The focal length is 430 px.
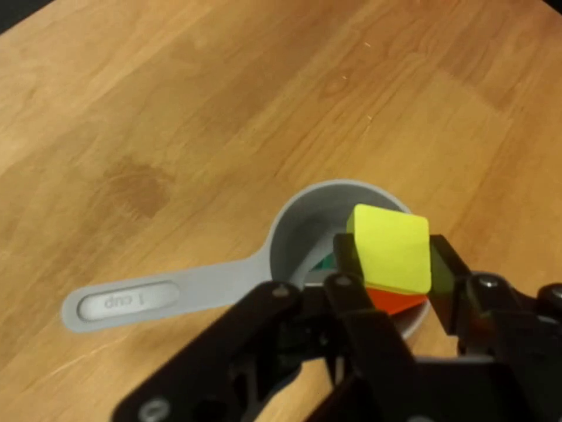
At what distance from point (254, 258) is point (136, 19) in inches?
8.01

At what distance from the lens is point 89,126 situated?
0.270m

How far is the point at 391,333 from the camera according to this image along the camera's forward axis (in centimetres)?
9.4

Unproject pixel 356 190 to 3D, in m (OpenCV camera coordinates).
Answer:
(0.040, -0.011, 0.224)

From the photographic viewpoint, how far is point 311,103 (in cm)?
30.5

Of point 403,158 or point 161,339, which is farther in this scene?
point 403,158

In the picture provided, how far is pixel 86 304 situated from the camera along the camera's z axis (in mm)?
186

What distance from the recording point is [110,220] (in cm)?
25.3

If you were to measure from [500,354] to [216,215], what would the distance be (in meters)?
0.198

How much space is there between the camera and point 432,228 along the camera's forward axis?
0.288 meters

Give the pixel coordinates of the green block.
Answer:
(325, 262)

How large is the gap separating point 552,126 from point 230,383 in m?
0.357

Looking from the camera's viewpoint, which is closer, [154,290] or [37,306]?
[154,290]

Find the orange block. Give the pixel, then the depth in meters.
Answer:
(395, 300), 0.163 meters

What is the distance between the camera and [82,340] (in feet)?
0.754

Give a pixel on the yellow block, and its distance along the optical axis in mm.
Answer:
[393,249], 158 mm

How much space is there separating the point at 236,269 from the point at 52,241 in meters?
0.115

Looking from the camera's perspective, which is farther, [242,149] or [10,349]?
[242,149]

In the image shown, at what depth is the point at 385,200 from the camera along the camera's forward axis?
224mm

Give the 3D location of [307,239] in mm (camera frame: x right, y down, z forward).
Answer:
(16, 17, 253)
